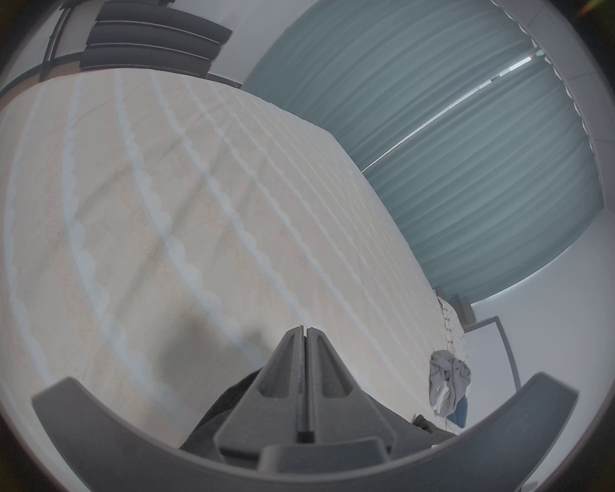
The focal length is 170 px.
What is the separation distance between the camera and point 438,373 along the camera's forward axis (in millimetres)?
403

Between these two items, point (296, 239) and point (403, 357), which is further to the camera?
point (403, 357)

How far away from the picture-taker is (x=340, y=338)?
0.731ft

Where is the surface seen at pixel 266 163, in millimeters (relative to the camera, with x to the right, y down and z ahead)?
(-76, -155, 294)

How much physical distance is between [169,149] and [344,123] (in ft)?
4.364

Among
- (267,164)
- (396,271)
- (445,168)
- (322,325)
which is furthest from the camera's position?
(445,168)

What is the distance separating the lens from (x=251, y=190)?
0.232 meters

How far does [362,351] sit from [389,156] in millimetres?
1246

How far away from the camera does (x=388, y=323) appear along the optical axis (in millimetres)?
346

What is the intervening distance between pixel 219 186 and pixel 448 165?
133.1 cm

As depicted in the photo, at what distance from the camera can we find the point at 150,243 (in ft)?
0.369

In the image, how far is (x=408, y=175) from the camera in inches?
41.03

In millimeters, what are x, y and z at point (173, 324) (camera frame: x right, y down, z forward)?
(-103, 61, 103)

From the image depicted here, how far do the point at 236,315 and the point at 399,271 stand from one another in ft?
1.979

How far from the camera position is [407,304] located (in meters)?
0.497

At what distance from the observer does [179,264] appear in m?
0.126

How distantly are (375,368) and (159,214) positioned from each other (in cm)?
37.2

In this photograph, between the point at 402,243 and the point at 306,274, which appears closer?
the point at 306,274

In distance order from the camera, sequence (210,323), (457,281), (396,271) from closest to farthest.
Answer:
1. (210,323)
2. (396,271)
3. (457,281)

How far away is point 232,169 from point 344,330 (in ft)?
0.953

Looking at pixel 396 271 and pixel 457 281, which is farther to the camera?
pixel 457 281

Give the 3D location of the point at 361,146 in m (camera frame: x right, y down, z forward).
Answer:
(0.402, -0.740, 1.122)

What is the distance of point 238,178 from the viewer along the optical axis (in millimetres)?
223
